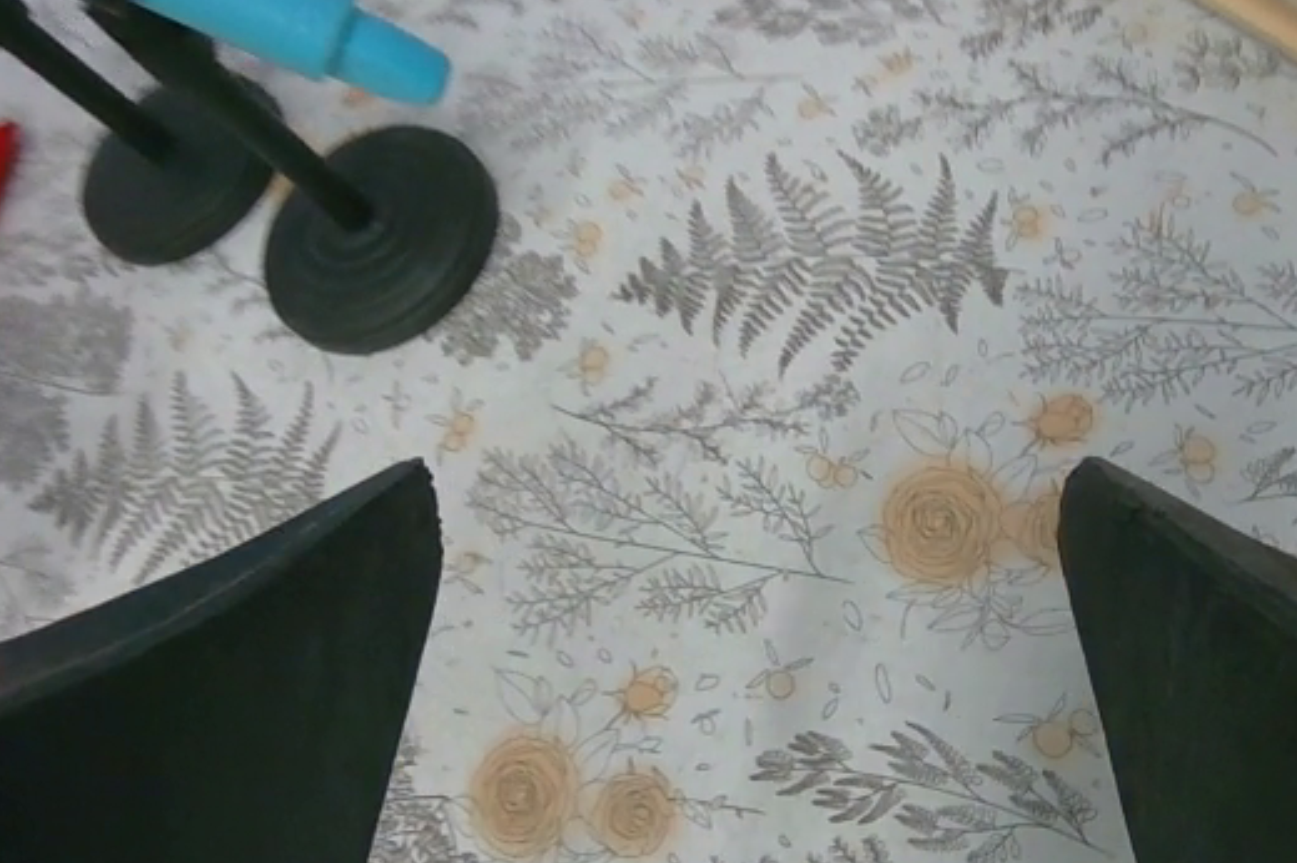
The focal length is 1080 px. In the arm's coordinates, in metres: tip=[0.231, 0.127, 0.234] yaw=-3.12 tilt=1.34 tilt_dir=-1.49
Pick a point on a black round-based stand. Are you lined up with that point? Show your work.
Black round-based stand: at (365, 285)
Going straight down, the gripper lands at: (947, 710)
Offset right in the picture ≈ -0.227 m
Offset up in the picture ≈ 0.180 m
Picture right, in the arm's axes = (cos(yaw), sin(yaw)) = (cos(-3.12), sin(-3.12)) = (-1.000, -0.022)
Picture up, in the arm's axes = (-sin(yaw), cos(yaw)) = (0.022, -1.000)
Move = offset right × picture right + offset up × picture up = -0.227 × (-1.000, -0.022) + 0.180 × (0.022, -1.000) = (0.231, -0.175) m
New position = tip + move = (0.231, 0.127) + (0.231, -0.175) = (0.462, -0.048) m
Length of the move = √(0.231² + (-0.175)²) = 0.290 m
Lined up (within 0.02 m)? 0.290 ≥ 0.02, so no
